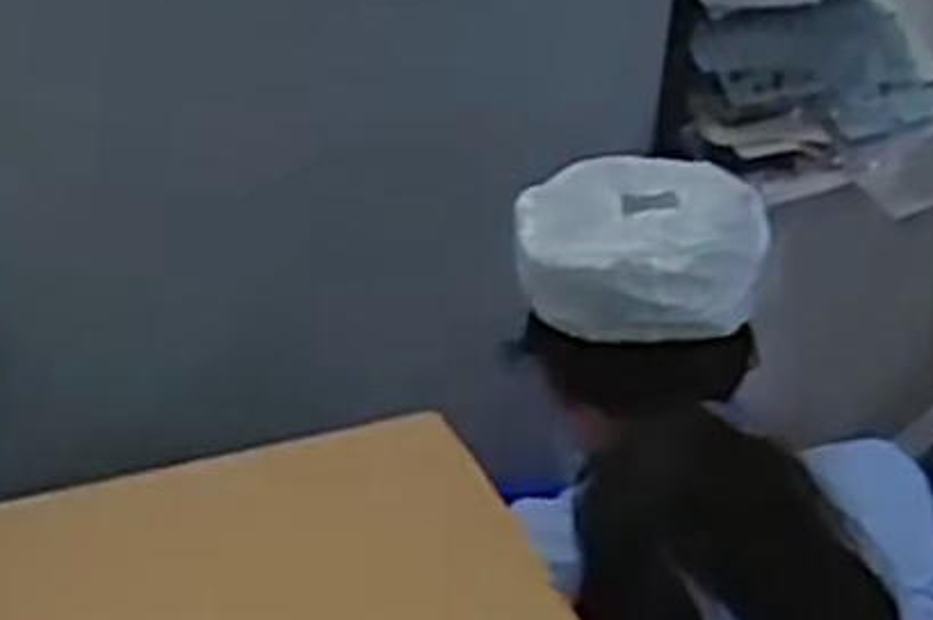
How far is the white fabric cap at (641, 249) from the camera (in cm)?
109.8
